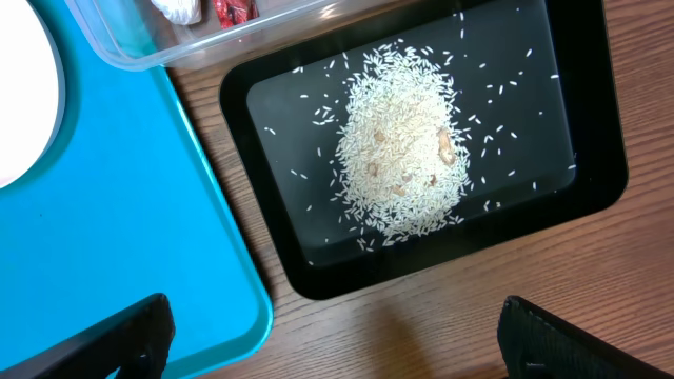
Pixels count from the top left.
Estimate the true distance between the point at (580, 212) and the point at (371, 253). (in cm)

17cm

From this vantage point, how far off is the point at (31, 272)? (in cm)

30cm

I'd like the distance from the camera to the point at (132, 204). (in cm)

29cm

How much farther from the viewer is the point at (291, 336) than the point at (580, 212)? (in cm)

4cm

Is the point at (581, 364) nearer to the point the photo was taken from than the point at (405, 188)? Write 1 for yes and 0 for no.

1

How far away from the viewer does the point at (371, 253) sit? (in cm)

30cm

